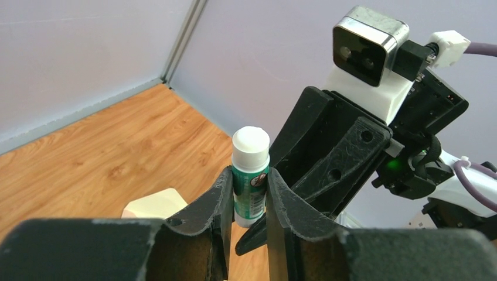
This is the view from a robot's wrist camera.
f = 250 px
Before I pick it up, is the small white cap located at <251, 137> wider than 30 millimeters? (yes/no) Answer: No
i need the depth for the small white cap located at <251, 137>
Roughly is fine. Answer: 117 millimeters
